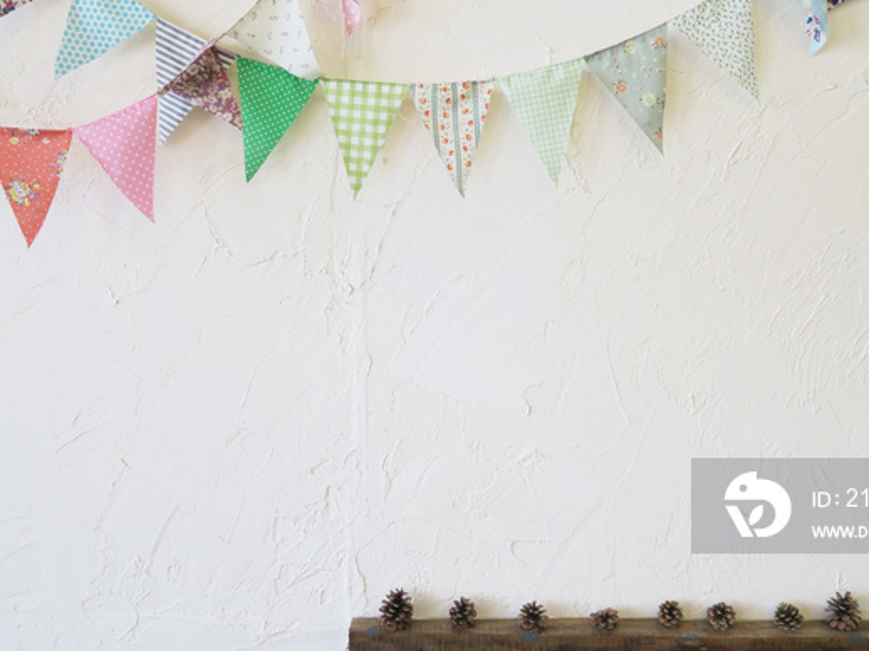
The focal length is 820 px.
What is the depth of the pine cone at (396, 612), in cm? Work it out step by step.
Endpoints: (396, 588), (396, 631)
Physical size ≈ 6.3 cm
Apparent size = 631 − 588 = 43 px
Distance from the camera = focal length × physical size / apparent size = 820 × 6.3 / 43 = 120.1 cm
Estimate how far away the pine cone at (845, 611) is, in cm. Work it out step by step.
Endpoints: (844, 590), (844, 632)
Physical size ≈ 6.2 cm
Apparent size = 632 − 590 = 42 px
Distance from the camera = focal length × physical size / apparent size = 820 × 6.2 / 42 = 121.0 cm
